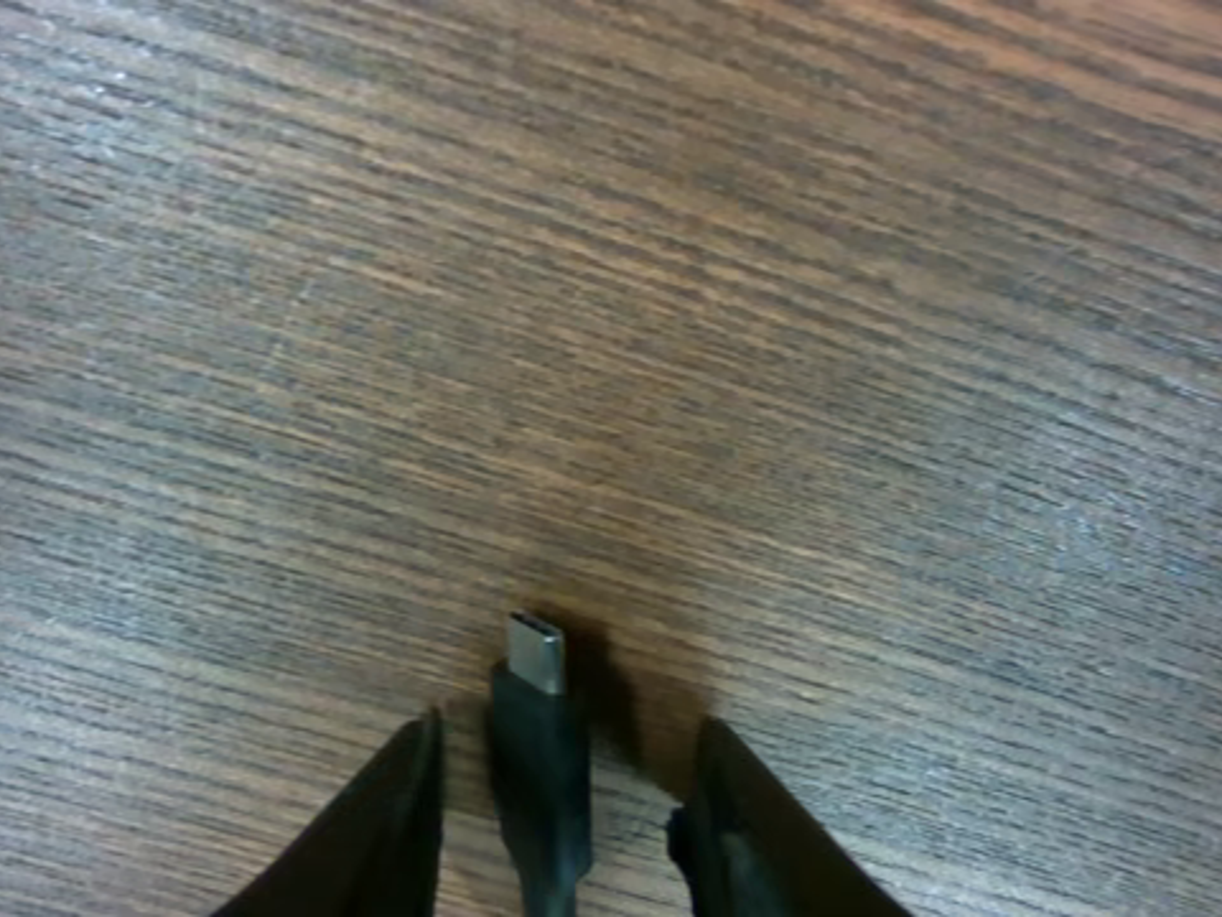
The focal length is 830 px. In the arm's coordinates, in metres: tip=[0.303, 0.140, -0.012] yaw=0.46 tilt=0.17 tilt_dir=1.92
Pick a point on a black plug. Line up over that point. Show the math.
Black plug: at (533, 722)
Spot straight below the gripper: (566, 759)
Gap right in the picture ≈ -0.004 m
Gap up in the picture ≈ 0.007 m
Picture right, in the arm's axes = (cos(yaw), sin(yaw)) = (cos(0.46), sin(0.46)) = (0.896, 0.444)
Picture up, in the arm's axes = (-sin(yaw), cos(yaw)) = (-0.444, 0.896)
Move = gap right × picture right + gap up × picture up = -0.004 × (0.896, 0.444) + 0.007 × (-0.444, 0.896) = (-0.007, 0.004) m
Goal = tip + move = (0.303, 0.140) + (-0.007, 0.004) = (0.296, 0.144) m
Distance to move = √((-0.007)² + 0.004²) = 0.008 m
Already lined up (within 0.02 m)? 0.008 < 0.02, so yes
